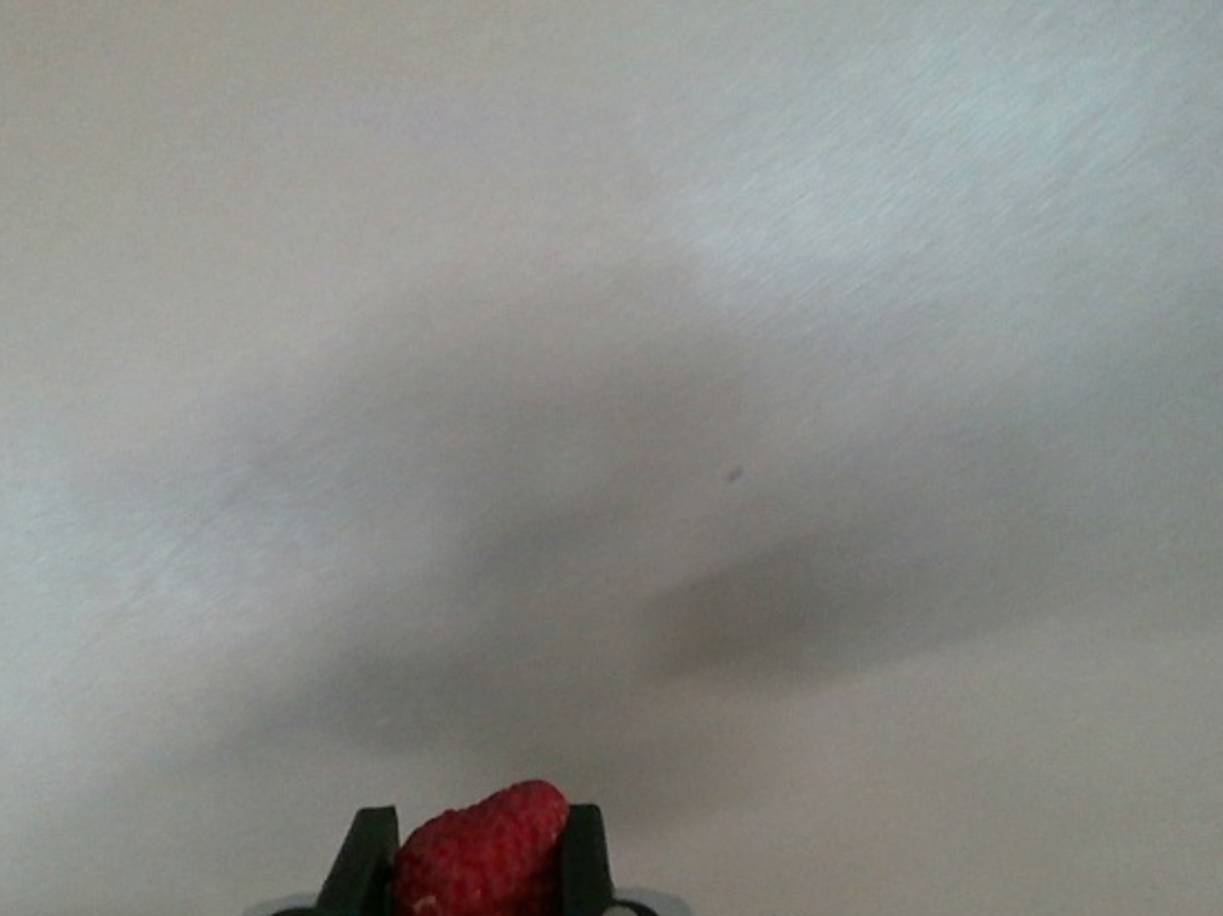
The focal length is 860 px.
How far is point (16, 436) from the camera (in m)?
0.24
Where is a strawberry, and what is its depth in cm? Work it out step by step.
Pixel: (476, 910)
Edge pixels: (392, 892), (559, 892)
Span in the image = 559 - 392 = 167 px
Physical span ≈ 2.6 cm
Depth = focal length × physical span / span in the image = 860 × 2.6 / 167 = 13.4 cm
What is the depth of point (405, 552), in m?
0.22
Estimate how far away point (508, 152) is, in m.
0.19
